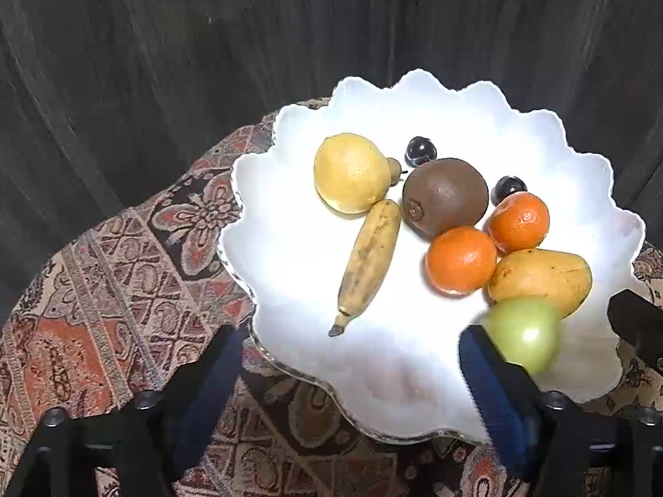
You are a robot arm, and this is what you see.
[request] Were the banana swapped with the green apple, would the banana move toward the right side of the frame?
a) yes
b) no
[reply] a
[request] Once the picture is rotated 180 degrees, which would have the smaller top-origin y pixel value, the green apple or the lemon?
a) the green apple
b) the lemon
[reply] a
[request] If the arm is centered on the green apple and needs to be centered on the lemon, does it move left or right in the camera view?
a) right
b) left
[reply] b
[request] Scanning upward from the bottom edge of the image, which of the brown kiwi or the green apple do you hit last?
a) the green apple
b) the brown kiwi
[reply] b
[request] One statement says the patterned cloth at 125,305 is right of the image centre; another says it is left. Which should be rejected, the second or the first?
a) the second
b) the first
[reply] b
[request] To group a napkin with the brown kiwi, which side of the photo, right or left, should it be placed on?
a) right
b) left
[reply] a
